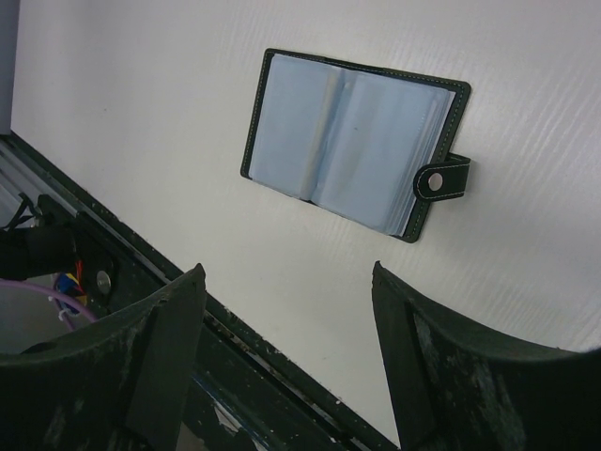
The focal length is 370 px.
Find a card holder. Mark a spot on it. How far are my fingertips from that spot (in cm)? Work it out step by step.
Where the fingertips would meet: at (287, 276), depth ≈ 14.9 cm
Card holder: at (345, 135), depth ≈ 25.3 cm
Ahead = object depth − fingertip depth = 25.3 − 14.9 = 10.4 cm
Right of the fingertips ≈ 3.5 cm
Down from the fingertips ≈ -8.3 cm
Straight-line distance = √(ahead² + right² + down²) = √(10.4² + 3.5² + (-8.3)²) = 13.8 cm
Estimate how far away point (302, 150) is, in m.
0.27
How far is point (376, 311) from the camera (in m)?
0.14
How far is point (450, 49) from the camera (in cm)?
21.9
